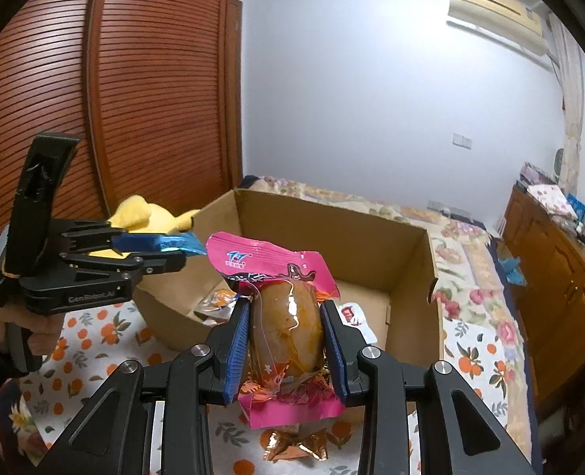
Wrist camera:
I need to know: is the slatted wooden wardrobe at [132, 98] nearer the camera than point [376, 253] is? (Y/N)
N
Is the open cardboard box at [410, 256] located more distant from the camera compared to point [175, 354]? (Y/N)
Y
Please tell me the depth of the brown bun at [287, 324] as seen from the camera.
around 98 mm
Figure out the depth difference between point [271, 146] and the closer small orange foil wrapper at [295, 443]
around 2013 mm
